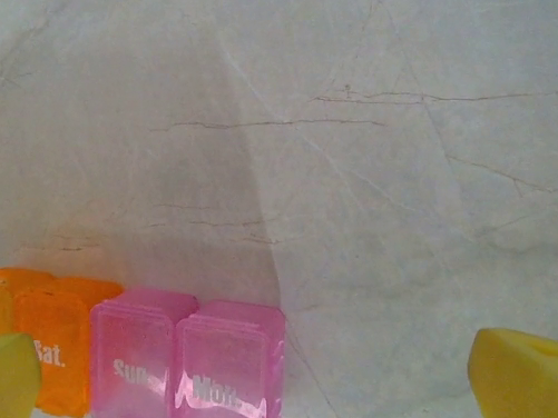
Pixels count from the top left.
<question>Need depth of the surface at (248, 250) from the camera. Use mm. No need to be exact. Answer in a sentence.</question>
<answer>It's about 139 millimetres away.</answer>
<question>closer one? the surface at (461, 158) / the surface at (199, 252)
Answer in a sentence.</question>
<answer>That would be the surface at (461, 158).</answer>
<question>If you measured straight from the surface at (199, 252) to the surface at (461, 158) with a ruler, what would you get? Use mm. No need to be exact. Tell me briefly.</question>
<answer>Around 83 millimetres, point to point.</answer>
<question>Is the surface at (84, 112) more remote from the camera than the surface at (502, 67)? Reply YES or NO.</question>
<answer>YES</answer>
<question>Looking at this photo, what's the depth of the surface at (371, 302)? Use mm. No need to be exact. Answer in a sentence.</question>
<answer>That's 132 millimetres.</answer>
<question>Judge whether the surface at (11, 195) lies more than 70 millimetres away from the camera. Reply YES or NO.</question>
<answer>YES</answer>
<question>Measure how far the surface at (84, 112) and the surface at (248, 250) are from each other. Use mm. No need to be exact. Tell me briefly.</question>
<answer>Just about 75 millimetres.</answer>
